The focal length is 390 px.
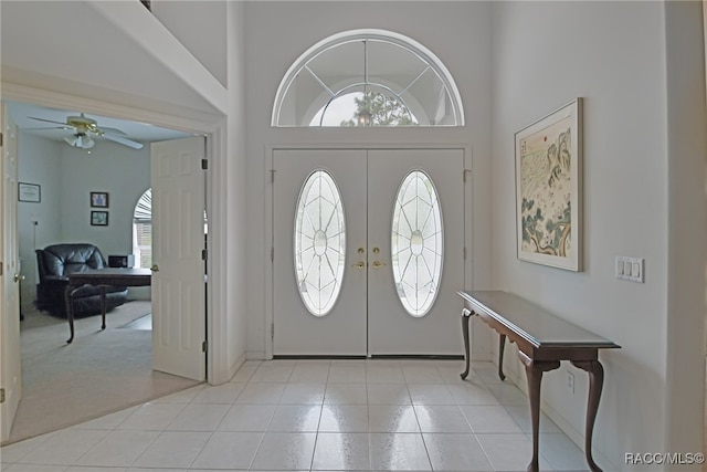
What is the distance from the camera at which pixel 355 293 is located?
386 cm

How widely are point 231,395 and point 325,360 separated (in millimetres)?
1022

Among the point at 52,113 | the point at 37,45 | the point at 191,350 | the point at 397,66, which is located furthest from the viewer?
the point at 52,113

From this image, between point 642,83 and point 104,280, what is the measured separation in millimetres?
5035

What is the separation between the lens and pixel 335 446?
2346mm

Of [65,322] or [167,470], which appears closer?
[167,470]

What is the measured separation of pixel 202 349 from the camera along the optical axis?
330 centimetres

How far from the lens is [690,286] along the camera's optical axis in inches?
65.1

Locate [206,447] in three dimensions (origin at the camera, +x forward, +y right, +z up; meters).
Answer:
(2.33, -0.88, -1.26)

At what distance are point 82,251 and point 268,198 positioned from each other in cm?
445

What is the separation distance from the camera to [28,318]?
5.48 meters

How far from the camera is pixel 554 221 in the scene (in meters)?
2.57

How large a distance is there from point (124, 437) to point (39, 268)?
4672 millimetres

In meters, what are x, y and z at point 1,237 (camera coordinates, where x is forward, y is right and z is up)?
(2.38, -2.14, -0.01)

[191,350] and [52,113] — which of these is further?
[52,113]

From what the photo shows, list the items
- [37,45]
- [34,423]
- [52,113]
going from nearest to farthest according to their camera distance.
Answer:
[37,45] → [34,423] → [52,113]

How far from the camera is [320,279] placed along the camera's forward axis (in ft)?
12.7

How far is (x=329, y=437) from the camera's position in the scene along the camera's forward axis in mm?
2443

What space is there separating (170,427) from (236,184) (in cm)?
199

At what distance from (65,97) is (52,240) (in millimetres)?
5511

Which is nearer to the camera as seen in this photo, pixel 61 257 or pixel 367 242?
pixel 367 242

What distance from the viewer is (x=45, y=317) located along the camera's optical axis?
5578 millimetres

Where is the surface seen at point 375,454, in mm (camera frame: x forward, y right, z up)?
(2256, 124, -1262)
